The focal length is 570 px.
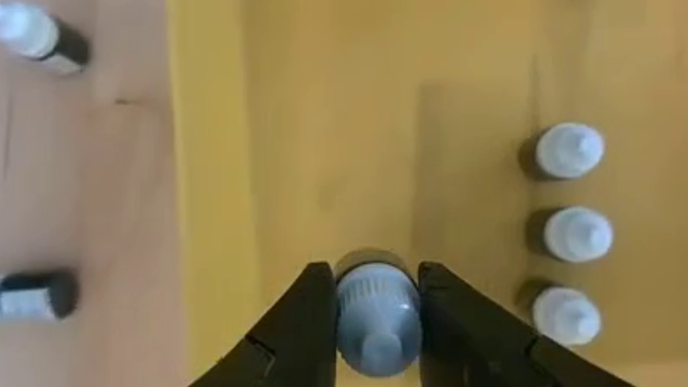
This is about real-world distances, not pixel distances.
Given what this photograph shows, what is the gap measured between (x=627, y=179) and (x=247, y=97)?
0.150 meters

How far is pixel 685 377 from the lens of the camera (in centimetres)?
21.5

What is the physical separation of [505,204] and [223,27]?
131 mm

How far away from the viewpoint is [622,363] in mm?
216

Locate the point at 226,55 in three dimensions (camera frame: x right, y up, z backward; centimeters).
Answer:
(-4.7, 5.5, -22.7)

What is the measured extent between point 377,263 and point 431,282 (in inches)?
0.47

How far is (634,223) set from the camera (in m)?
0.218

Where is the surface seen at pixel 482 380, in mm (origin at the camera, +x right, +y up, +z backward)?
(18, -24, -72)

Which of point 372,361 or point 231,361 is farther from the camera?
point 372,361

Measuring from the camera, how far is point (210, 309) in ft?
0.730

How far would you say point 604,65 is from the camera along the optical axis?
8.70 inches

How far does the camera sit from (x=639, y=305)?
217 millimetres

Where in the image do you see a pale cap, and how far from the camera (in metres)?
(377,312), 0.092 metres

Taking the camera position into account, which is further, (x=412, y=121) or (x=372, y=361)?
(x=412, y=121)

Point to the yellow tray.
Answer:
(352, 81)

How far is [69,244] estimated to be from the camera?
0.226 metres

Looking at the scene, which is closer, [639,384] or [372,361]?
[372,361]

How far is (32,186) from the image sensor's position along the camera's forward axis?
22.8 cm

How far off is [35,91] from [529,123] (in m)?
0.198
